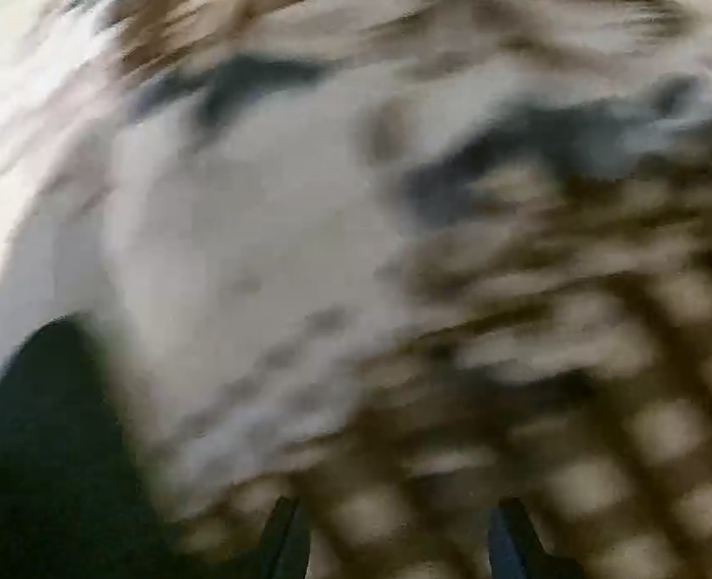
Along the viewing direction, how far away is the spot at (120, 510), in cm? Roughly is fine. 18
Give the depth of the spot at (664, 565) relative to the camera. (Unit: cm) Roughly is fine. 12
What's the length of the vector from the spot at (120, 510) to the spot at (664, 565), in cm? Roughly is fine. 19
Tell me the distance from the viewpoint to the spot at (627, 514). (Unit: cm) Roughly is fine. 13
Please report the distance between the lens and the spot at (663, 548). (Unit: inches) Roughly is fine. 5
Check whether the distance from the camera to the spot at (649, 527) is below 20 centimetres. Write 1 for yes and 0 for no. 1
